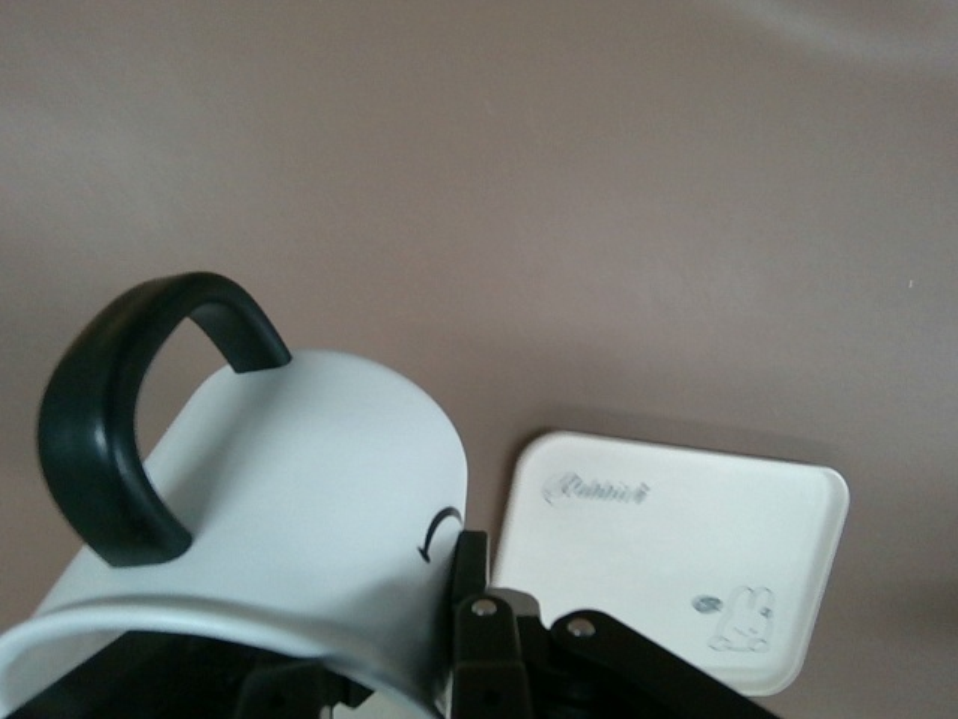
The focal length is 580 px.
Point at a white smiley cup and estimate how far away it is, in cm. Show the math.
Pixel: (288, 523)
Endpoints: (232, 283), (232, 641)
Apparent size = 641 - 283 = 358 px
Real size ~ 6.9 cm
Depth = focal length * real size / apparent size = 580 * 6.9 / 358 = 11.2 cm
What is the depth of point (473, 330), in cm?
42.5
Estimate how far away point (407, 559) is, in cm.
12.3
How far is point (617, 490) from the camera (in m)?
0.467
